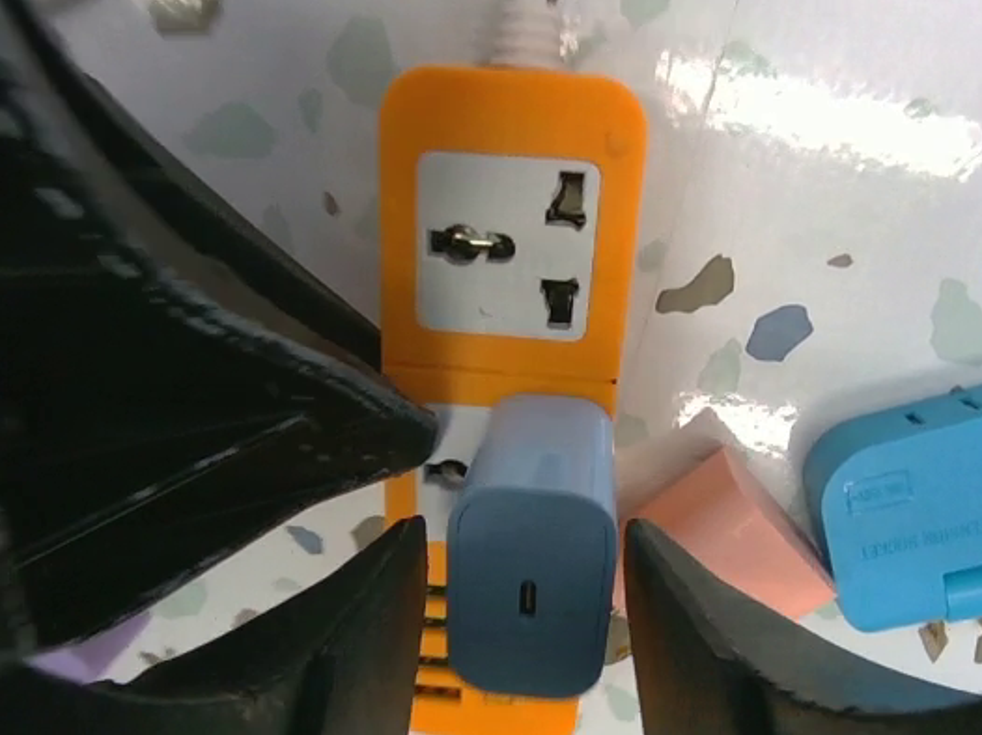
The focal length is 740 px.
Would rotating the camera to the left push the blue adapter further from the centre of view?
Yes
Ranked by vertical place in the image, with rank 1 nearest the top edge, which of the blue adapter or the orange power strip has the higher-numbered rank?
The blue adapter
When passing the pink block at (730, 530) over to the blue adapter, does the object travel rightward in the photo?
Yes
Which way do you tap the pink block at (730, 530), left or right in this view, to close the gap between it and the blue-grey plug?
Left
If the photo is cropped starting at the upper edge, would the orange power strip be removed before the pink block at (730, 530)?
Yes
